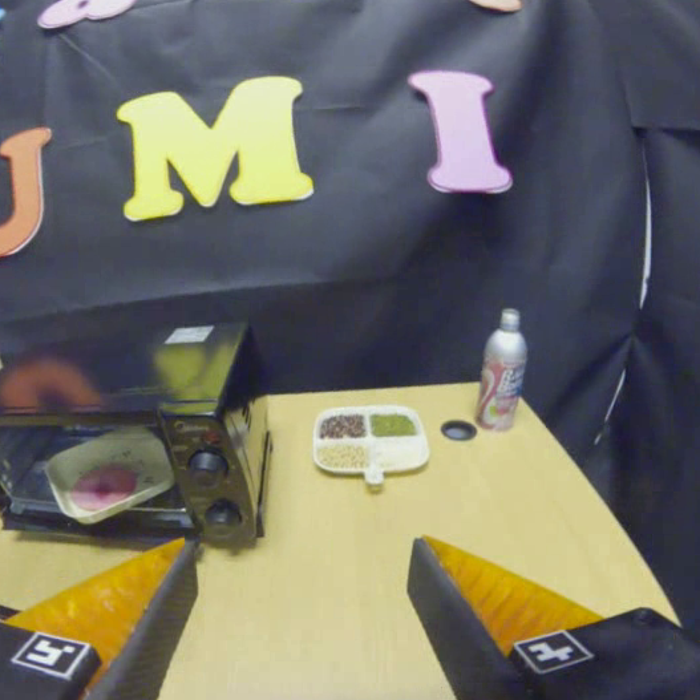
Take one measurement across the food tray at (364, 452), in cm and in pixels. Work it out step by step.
Physical size: about 16.3 cm
Edge pixels: (312, 445), (428, 445)
Apparent size = 428 - 312 = 116 px
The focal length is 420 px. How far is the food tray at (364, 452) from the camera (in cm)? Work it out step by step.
Distance = focal length * physical size / apparent size = 420 * 16.3 / 116 = 59.0 cm
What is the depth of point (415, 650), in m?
0.290
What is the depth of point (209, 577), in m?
0.401
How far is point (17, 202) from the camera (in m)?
0.631
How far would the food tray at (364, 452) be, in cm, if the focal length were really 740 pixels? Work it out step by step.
Distance = focal length * physical size / apparent size = 740 * 16.3 / 116 = 104.0 cm
